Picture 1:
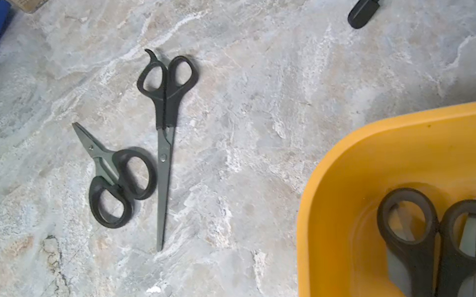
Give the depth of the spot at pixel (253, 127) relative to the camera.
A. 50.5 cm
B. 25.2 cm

B

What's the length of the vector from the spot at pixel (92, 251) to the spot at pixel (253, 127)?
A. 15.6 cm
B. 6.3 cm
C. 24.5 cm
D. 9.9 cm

A

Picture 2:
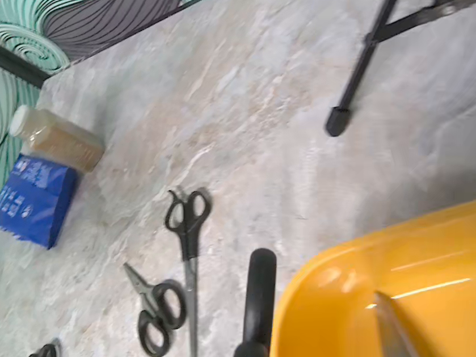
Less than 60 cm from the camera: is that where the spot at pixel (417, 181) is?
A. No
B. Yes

B

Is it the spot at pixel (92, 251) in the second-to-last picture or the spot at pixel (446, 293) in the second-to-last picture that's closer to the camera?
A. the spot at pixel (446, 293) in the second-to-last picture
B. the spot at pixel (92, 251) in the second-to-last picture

A

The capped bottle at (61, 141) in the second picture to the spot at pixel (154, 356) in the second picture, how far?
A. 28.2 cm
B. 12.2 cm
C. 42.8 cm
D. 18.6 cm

A

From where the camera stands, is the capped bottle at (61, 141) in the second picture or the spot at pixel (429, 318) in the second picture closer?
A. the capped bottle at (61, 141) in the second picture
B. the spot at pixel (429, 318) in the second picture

B

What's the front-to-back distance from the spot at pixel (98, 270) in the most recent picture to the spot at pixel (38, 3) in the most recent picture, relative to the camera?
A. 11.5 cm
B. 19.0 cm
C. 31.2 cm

B

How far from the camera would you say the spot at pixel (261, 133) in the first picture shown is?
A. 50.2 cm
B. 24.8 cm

B

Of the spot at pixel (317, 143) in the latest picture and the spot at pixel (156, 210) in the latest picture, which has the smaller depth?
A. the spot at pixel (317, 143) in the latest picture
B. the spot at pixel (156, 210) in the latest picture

A

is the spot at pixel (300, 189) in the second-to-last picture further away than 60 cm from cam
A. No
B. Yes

A

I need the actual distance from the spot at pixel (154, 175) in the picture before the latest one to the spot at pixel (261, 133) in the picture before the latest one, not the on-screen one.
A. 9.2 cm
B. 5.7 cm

A

